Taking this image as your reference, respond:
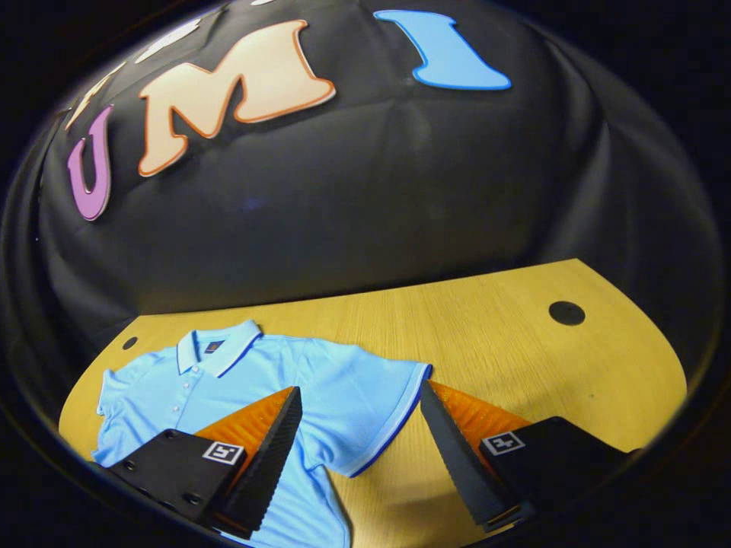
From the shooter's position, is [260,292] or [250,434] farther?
[260,292]

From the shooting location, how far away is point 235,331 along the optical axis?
1.180 feet

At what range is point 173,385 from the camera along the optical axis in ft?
0.794

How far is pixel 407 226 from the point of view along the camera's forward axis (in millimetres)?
368

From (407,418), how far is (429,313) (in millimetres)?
176

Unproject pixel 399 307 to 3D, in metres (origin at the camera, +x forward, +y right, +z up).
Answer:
(0.360, 0.051, -0.056)

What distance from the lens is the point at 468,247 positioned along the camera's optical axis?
386mm

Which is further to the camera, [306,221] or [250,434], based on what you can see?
[306,221]

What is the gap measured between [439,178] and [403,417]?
35.0 centimetres

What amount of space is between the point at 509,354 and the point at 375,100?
0.418m

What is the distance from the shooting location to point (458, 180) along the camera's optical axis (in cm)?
32.9

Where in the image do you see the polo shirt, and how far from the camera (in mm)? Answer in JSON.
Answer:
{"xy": [330, 394], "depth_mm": 226}

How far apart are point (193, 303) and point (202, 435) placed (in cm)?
48.9

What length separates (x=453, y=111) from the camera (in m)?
0.272

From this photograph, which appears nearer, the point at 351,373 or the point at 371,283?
the point at 351,373

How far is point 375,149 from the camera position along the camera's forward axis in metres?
0.308

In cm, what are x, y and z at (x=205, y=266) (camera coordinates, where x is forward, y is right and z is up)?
(39.4, -30.6, 1.8)

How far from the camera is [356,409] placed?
20.5cm
